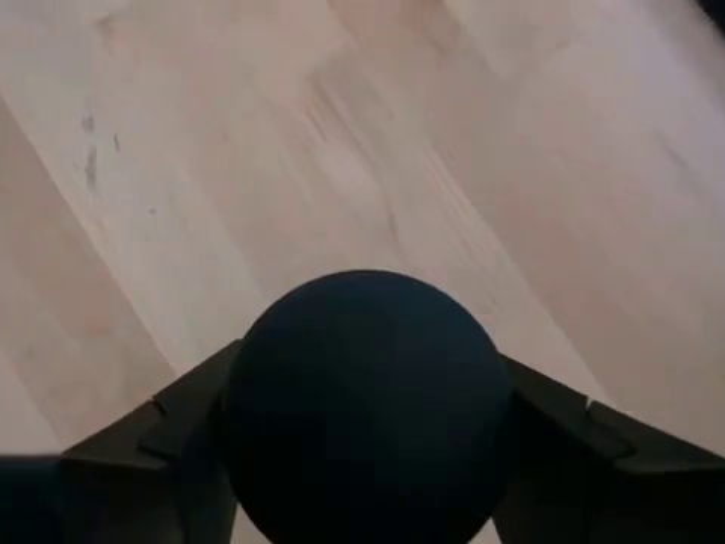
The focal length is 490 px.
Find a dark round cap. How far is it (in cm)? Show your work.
Pixel: (367, 429)
Edge pixels: (222, 407), (508, 407)
Apparent size = 508 - 222 = 286 px
Physical size ~ 4.4 cm
Distance = focal length * physical size / apparent size = 490 * 4.4 / 286 = 7.5 cm
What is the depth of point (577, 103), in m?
0.22
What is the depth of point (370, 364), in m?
0.07
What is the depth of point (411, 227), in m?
0.20
